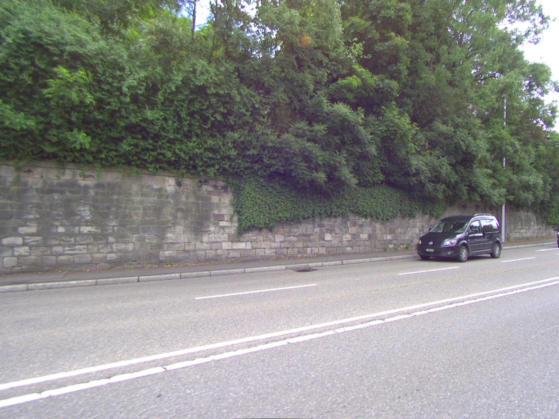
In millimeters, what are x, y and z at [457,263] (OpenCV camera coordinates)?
(6085, 1758, 11839)

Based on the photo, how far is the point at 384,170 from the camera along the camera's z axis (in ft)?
54.8

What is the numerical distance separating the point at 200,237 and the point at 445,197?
47.1 feet

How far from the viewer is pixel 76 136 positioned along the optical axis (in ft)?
28.6

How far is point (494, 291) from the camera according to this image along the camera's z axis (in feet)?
23.0

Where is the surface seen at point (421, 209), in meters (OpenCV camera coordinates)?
(7.53, 0.00, 18.37)

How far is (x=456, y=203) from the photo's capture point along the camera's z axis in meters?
20.5

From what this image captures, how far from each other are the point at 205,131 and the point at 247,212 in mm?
3041

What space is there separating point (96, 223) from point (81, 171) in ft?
4.93

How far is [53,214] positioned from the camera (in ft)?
31.1

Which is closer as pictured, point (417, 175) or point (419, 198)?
point (417, 175)

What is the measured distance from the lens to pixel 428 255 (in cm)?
1481

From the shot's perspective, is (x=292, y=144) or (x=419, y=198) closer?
(x=292, y=144)

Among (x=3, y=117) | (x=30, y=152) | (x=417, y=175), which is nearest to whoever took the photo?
(x=3, y=117)

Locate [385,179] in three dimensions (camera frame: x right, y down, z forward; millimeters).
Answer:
(5381, -1425, 17496)

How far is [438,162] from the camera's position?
1705cm

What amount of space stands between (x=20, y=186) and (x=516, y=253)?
18.9m

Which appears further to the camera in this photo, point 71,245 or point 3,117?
point 71,245

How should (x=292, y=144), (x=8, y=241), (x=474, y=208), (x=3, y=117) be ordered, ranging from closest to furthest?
(x=3, y=117) < (x=8, y=241) < (x=292, y=144) < (x=474, y=208)

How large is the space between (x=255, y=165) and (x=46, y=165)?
21.1 feet

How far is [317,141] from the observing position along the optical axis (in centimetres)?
1343

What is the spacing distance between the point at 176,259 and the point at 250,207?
3.10 meters

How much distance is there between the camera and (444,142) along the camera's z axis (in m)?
18.3
